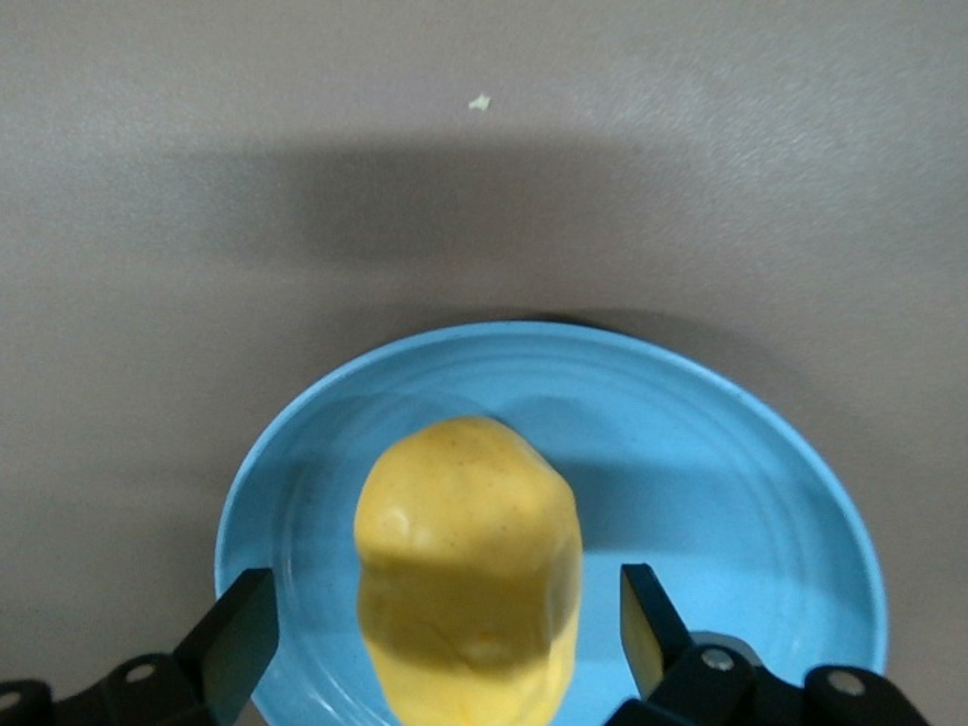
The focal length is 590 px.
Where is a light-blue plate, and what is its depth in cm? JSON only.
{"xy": [698, 484], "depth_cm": 17.2}
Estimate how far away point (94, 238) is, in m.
0.185
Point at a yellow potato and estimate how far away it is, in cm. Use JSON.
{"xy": [465, 528], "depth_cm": 14.1}
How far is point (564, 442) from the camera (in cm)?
17.5
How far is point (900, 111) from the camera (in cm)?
14.4
